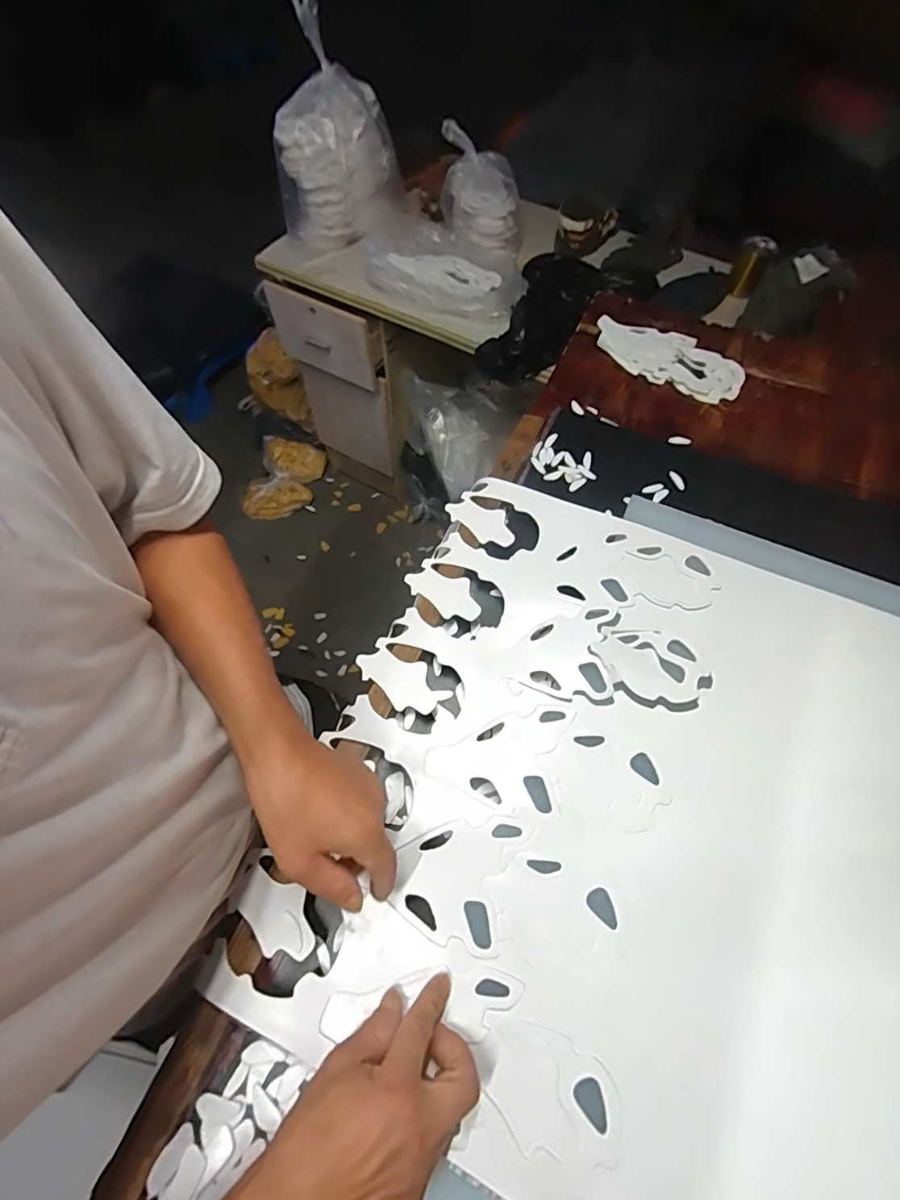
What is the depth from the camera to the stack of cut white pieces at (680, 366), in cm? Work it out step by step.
Opposite edges: (597, 331), (742, 387)
True size across the line of sight ≈ 25.0 cm
Size in pixels = √((742 - 597)² + (387 - 331)²) = 155 px
Focal length ≈ 510 px
Depth = focal length · true size / size in pixels = 510 · 25.0 / 155 = 82.3 cm
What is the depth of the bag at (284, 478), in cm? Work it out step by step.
Opposite edges: (297, 441), (268, 521)
True size across the line of sight ≈ 30.3 cm
Size in pixels = √((297 - 268)² + (521 - 441)²) = 85 px
Depth = focal length · true size / size in pixels = 510 · 30.3 / 85 = 181.8 cm
